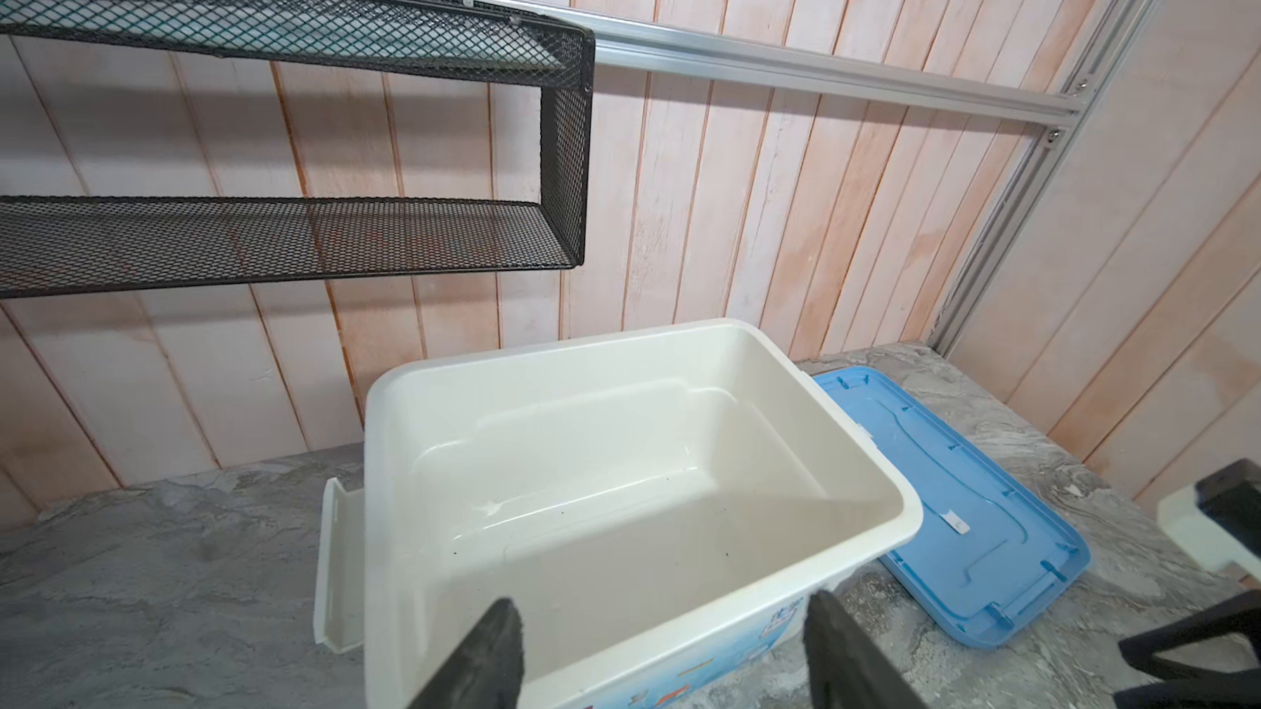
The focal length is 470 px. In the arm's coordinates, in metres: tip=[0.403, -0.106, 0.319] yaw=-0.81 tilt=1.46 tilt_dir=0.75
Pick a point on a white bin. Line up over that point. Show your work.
White bin: at (640, 481)
Spot straight below the gripper: below the image
Error right in the image ≈ 0.019 m
Error up in the image ≈ 0.295 m
Image right, in the arm's axes = (cos(yaw), sin(yaw)) = (cos(-0.81), sin(-0.81)) = (0.689, -0.724)
Image up, in the arm's axes = (-sin(yaw), cos(yaw)) = (0.724, 0.689)
Move = error right × image right + error up × image up = 0.019 × (0.689, -0.724) + 0.295 × (0.724, 0.689) = (0.227, 0.189) m
Target = tip + move = (0.403, -0.106) + (0.227, 0.189) = (0.630, 0.083) m
Distance to move = √(0.227² + 0.189²) = 0.295 m
Lined up already (within 0.02 m)? 0.295 ≥ 0.02, so no
